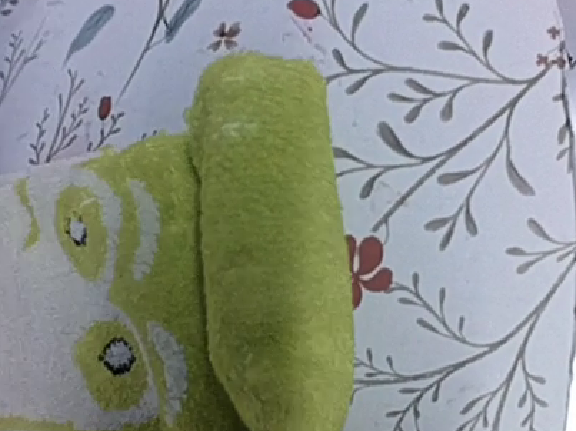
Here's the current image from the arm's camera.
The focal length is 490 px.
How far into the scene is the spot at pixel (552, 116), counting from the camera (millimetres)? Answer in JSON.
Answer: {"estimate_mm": 114}
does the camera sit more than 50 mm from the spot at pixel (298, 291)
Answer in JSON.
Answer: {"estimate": true}
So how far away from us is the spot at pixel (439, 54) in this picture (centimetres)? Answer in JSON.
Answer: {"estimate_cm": 12.5}
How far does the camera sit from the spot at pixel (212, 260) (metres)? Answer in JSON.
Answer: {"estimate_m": 0.098}
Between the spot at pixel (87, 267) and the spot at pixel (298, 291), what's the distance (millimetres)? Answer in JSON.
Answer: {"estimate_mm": 74}
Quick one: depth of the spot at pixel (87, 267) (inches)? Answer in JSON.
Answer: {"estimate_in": 5.3}
